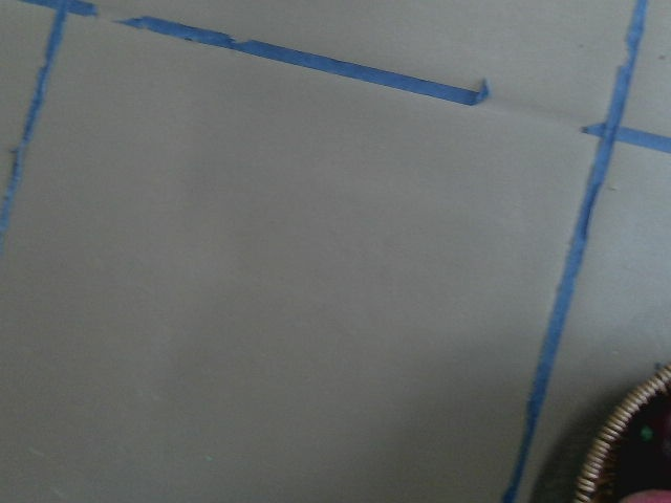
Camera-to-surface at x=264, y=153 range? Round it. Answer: Roughly 0.34 meters from the viewpoint.
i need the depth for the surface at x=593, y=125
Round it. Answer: Roughly 0.33 meters from the viewpoint.
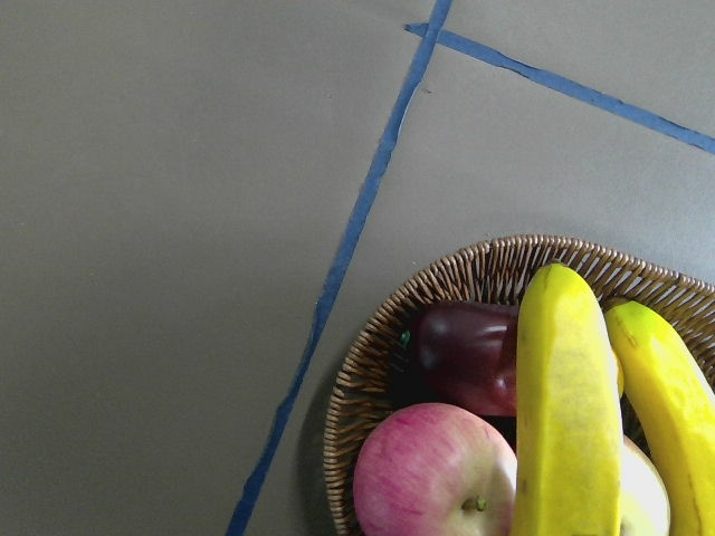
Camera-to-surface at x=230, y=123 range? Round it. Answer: Roughly 0.32 meters from the viewpoint.
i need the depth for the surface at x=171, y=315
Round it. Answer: Roughly 0.32 meters from the viewpoint.
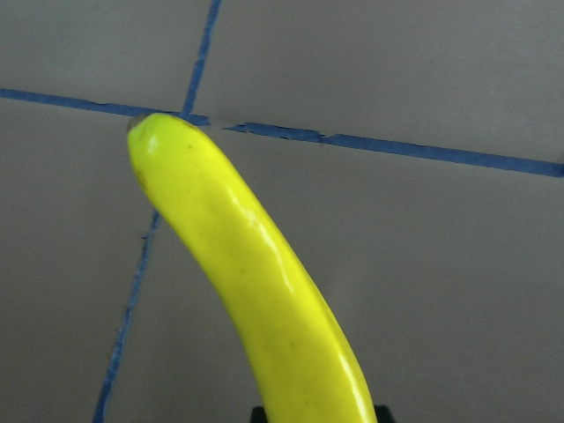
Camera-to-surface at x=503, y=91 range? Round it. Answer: Roughly 0.31 meters from the viewpoint.
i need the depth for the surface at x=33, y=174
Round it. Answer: Roughly 0.40 meters from the viewpoint.
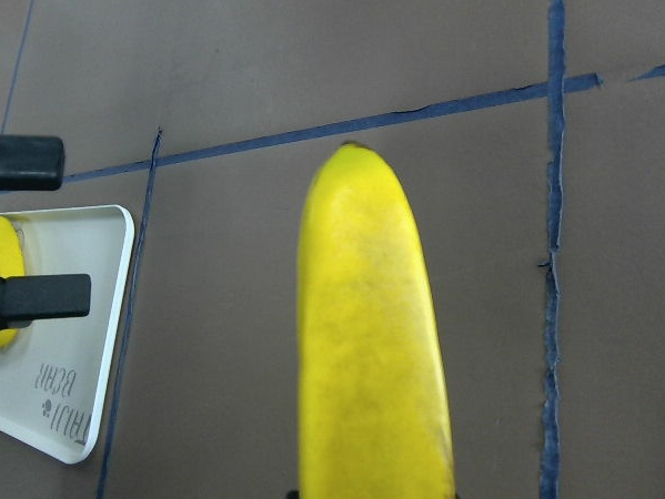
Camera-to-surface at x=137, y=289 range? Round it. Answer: Roughly 0.52 meters from the viewpoint.
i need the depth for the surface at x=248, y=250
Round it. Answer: Roughly 0.44 meters from the viewpoint.
